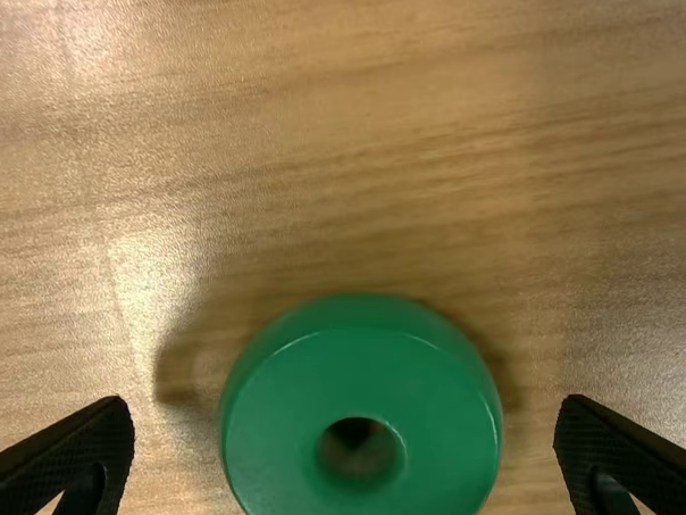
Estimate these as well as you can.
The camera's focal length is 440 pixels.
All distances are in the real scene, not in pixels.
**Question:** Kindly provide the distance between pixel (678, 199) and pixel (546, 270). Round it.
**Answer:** approximately 0.03 meters

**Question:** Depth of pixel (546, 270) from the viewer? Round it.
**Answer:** approximately 0.10 meters

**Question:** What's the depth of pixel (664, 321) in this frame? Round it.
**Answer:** approximately 0.10 meters

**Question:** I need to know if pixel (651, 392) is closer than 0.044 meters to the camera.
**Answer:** no

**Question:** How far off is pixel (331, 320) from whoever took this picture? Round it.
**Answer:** approximately 0.08 meters

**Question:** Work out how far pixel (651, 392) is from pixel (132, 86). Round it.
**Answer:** approximately 0.13 meters

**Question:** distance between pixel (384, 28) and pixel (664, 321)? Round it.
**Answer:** approximately 0.09 meters

